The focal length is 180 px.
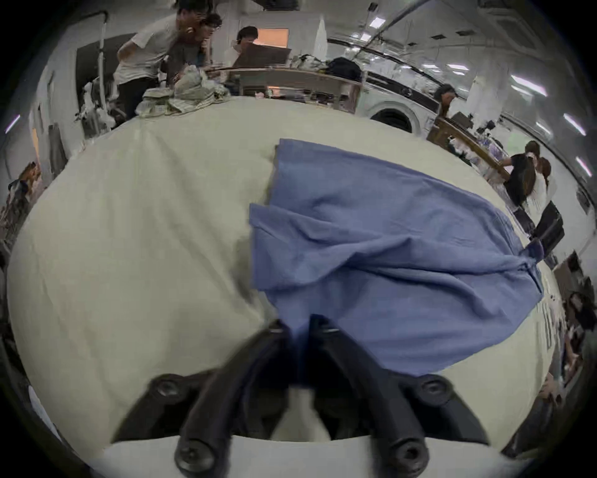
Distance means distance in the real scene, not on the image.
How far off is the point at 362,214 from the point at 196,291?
0.497 feet

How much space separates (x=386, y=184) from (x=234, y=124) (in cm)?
31.1

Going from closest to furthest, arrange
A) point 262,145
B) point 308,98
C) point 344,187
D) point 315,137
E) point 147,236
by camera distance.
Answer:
1. point 147,236
2. point 344,187
3. point 262,145
4. point 315,137
5. point 308,98

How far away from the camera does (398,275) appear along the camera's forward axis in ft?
0.405

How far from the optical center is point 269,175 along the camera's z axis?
185 mm

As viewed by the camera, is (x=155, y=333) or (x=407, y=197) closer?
(x=155, y=333)

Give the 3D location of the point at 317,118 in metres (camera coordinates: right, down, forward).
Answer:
(0.051, -0.340, 0.423)

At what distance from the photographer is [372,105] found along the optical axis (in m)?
0.879

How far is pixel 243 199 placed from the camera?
6.14 inches

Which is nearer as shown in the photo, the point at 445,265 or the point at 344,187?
the point at 445,265

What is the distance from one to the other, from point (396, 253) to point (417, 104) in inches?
52.27

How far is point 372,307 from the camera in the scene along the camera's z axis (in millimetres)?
110

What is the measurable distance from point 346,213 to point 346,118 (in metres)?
0.555

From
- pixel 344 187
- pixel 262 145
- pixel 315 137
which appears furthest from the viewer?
pixel 315 137

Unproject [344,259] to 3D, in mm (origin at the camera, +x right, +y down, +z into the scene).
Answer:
(32, 14, 121)

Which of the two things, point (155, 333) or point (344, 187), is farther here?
point (344, 187)

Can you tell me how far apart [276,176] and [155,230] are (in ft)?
0.417

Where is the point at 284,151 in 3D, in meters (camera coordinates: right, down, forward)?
(-0.018, -0.113, 0.209)

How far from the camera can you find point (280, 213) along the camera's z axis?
5.62 inches

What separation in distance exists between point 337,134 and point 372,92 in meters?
0.930

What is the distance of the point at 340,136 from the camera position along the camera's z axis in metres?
0.333

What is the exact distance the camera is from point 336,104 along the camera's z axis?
105.7cm

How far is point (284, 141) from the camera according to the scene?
0.721 feet
